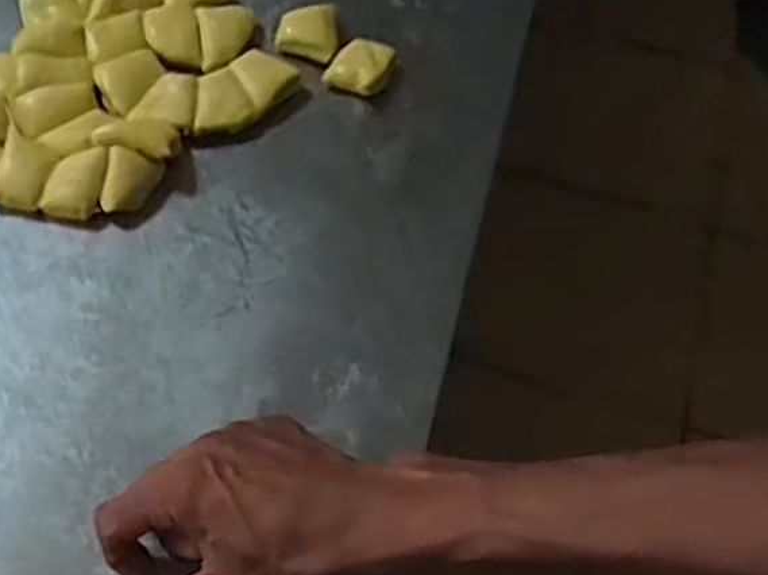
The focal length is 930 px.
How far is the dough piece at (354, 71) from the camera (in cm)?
59.3
